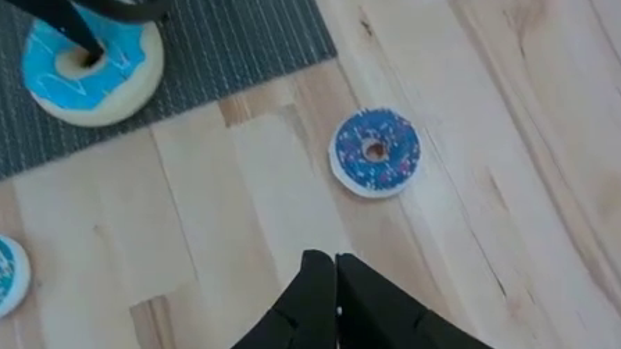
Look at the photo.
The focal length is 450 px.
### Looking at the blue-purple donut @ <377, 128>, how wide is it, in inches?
1.8 in wide.

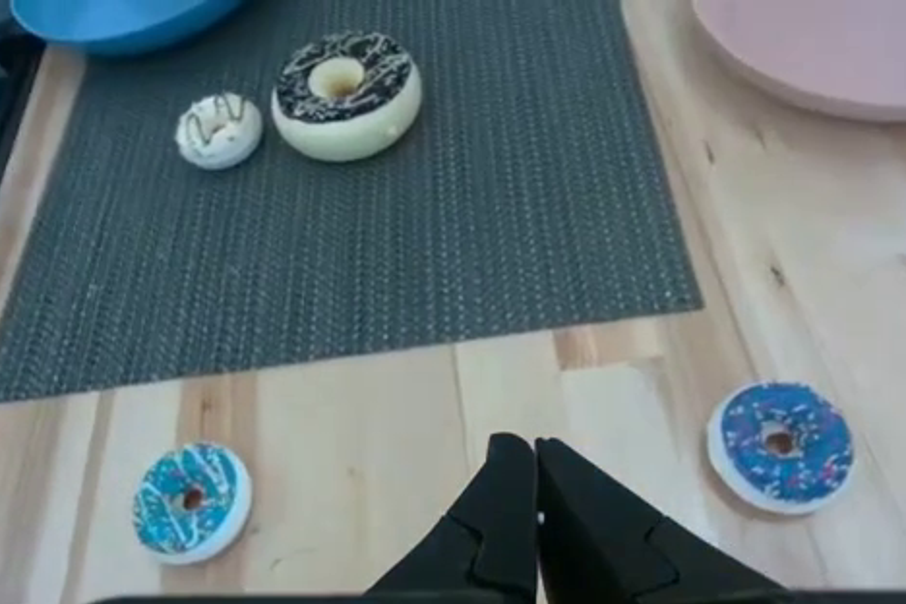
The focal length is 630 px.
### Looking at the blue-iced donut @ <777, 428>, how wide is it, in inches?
1.9 in wide.

